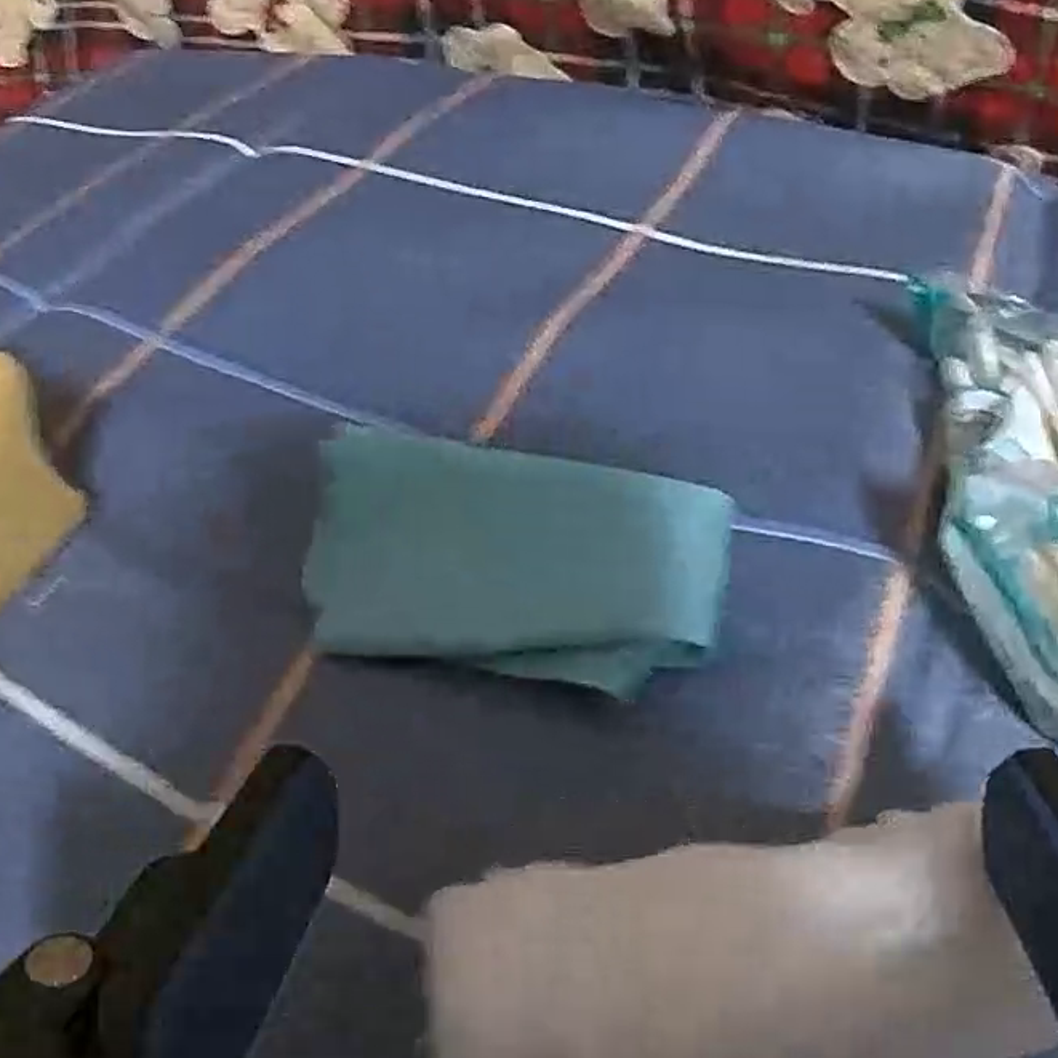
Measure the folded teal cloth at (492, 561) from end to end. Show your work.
Real span ~ 7.3 cm
Edge pixels: (312, 535), (724, 595)
Span in the image = sqrt((724 - 312)**2 + (595 - 535)**2) = 416 px
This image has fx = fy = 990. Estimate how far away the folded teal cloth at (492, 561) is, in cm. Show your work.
Depth = focal length * real span / span in the image = 990 * 7.3 / 416 = 17.4 cm
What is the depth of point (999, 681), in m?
0.159
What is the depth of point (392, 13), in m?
0.340
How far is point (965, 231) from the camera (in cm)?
26.7
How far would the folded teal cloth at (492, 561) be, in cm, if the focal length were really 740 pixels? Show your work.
Depth = focal length * real span / span in the image = 740 * 7.3 / 416 = 13.0 cm
